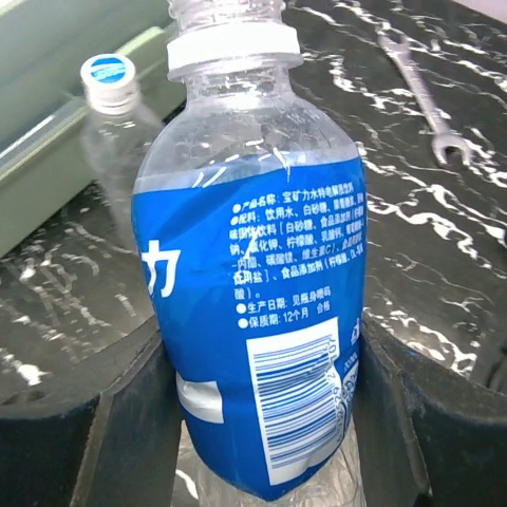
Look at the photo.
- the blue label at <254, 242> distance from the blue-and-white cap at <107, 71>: 236 mm
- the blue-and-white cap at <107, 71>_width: 31 mm
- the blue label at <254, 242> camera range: 90 mm
